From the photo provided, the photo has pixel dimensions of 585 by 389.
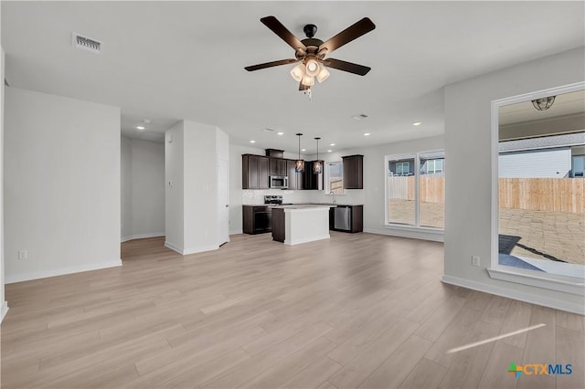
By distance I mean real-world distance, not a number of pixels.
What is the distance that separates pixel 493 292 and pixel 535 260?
615 millimetres

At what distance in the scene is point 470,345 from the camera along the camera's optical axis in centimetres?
204

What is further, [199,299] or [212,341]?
[199,299]

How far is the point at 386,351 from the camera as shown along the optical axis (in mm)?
1974

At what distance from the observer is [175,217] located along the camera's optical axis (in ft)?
17.8

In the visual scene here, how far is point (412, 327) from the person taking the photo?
232 centimetres

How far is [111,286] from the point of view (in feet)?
11.0

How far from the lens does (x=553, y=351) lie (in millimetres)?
1975

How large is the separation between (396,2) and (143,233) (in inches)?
292

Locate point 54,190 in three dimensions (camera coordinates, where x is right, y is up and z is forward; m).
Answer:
(-3.60, 0.06, 3.79)

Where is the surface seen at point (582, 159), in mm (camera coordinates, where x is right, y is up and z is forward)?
(3231, 392, 2793)

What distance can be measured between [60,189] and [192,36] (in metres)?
3.32

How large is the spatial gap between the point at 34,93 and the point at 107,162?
1.27 m

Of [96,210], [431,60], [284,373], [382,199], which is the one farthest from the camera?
[382,199]

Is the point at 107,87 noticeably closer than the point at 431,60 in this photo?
No

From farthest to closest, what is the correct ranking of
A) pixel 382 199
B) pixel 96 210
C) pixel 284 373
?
pixel 382 199
pixel 96 210
pixel 284 373

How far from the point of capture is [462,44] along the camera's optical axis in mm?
2490

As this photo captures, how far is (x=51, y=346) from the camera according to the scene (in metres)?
2.04

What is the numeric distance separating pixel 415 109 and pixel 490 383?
4.00 m

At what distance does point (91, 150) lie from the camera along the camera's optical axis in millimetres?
4082

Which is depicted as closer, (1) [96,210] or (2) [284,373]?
(2) [284,373]

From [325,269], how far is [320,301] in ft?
3.96

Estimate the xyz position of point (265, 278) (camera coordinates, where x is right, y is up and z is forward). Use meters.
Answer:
(-0.39, -1.23, 3.64)
